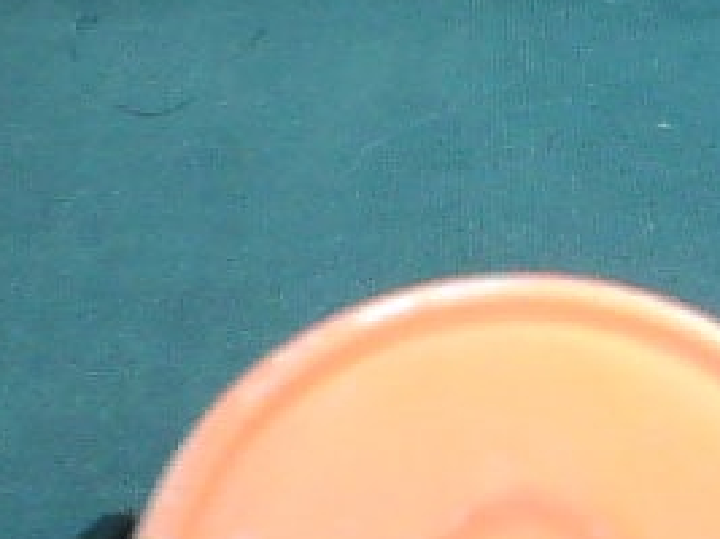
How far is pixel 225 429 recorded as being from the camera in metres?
0.10

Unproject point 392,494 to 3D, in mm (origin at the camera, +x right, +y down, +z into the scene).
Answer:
(2, 15, 91)

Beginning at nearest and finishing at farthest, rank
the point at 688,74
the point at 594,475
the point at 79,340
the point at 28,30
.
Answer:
the point at 594,475, the point at 79,340, the point at 688,74, the point at 28,30

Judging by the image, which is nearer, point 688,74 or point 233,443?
point 233,443

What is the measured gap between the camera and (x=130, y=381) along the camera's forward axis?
561mm

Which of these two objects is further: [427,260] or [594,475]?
[427,260]

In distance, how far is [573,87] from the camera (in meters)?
0.68

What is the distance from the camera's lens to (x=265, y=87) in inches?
27.48

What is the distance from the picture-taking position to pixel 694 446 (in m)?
0.09

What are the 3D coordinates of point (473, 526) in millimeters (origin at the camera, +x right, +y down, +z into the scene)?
(8, 17, 89)

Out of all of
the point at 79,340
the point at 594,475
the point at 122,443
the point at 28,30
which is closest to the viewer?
the point at 594,475

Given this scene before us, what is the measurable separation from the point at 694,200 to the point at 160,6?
329mm

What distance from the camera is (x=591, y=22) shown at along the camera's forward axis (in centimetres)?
71.5

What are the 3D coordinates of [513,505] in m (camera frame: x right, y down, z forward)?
(0.010, 0.016, 0.089)

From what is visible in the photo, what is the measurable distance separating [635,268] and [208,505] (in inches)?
19.76

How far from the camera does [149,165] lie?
660 millimetres

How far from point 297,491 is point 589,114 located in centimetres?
58.5

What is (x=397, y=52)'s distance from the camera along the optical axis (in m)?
0.71

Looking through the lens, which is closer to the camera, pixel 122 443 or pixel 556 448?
pixel 556 448

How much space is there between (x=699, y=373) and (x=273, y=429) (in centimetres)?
3.0

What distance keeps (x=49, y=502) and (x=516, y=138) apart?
275mm

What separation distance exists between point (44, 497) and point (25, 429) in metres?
0.04

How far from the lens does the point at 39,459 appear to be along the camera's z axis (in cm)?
53.5
